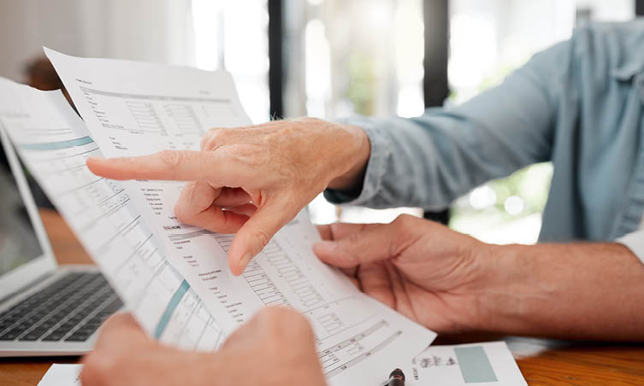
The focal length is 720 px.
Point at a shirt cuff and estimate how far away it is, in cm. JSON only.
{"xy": [371, 166], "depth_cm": 55.6}
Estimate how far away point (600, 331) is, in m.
0.474
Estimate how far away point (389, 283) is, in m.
0.514
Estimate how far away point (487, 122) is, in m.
0.671
